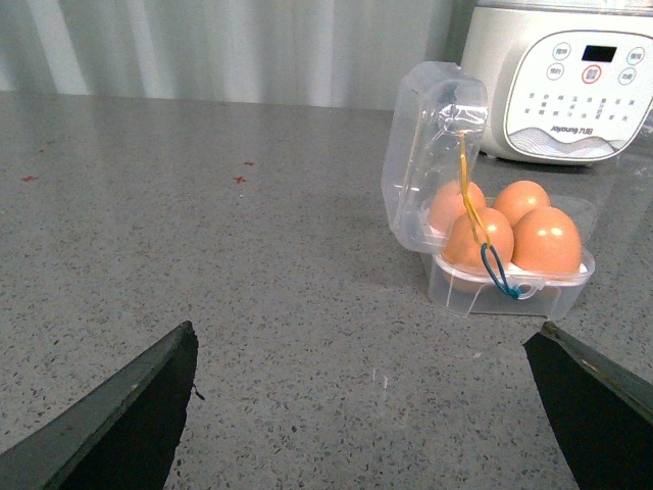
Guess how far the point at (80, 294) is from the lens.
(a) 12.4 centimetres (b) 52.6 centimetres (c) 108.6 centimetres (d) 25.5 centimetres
d
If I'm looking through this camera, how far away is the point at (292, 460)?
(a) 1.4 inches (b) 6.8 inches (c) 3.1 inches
b
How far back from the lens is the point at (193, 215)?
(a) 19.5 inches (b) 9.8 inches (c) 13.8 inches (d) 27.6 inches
c
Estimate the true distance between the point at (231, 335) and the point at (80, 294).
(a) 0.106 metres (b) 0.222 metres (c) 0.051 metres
a
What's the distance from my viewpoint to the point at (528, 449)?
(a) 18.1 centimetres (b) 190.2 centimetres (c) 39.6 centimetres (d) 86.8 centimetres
a
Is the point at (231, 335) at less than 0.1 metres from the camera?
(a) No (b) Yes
a
